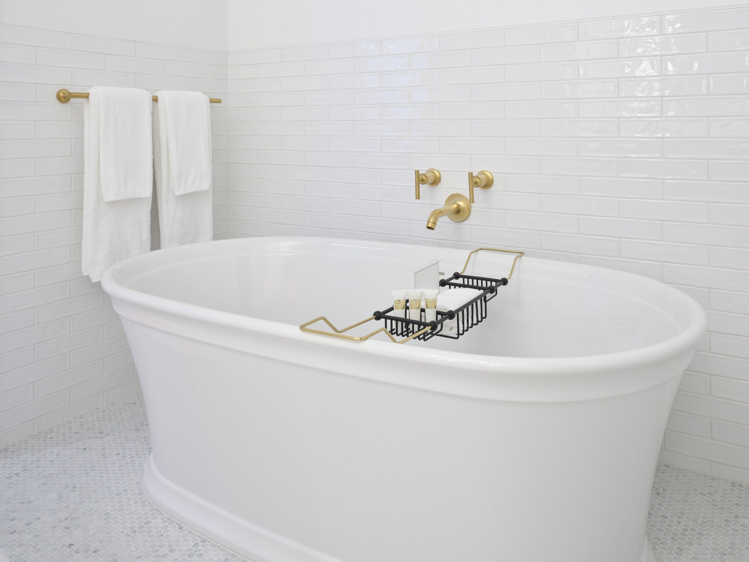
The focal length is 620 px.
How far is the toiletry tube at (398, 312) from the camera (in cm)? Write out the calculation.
Edge pixels: (399, 289), (399, 334)
Physical size ≈ 13.2 cm
Size in the image = 334 - 289 = 45 px
Depth = focal length * physical size / size in the image = 620 * 13.2 / 45 = 181.9 cm
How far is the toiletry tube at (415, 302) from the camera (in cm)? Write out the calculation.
Edge pixels: (414, 289), (414, 320)
Physical size ≈ 9.0 cm
Size in the image = 320 - 289 = 31 px
Depth = focal length * physical size / size in the image = 620 * 9.0 / 31 = 180.0 cm
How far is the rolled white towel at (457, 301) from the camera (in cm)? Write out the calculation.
Edge pixels: (455, 287), (454, 335)
Physical size ≈ 15.0 cm
Size in the image = sqrt((455 - 454)^2 + (335 - 287)^2) = 48 px
Depth = focal length * physical size / size in the image = 620 * 15.0 / 48 = 193.8 cm
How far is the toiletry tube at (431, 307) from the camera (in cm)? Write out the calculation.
Edge pixels: (430, 288), (430, 321)
Physical size ≈ 9.5 cm
Size in the image = 321 - 288 = 33 px
Depth = focal length * physical size / size in the image = 620 * 9.5 / 33 = 178.5 cm
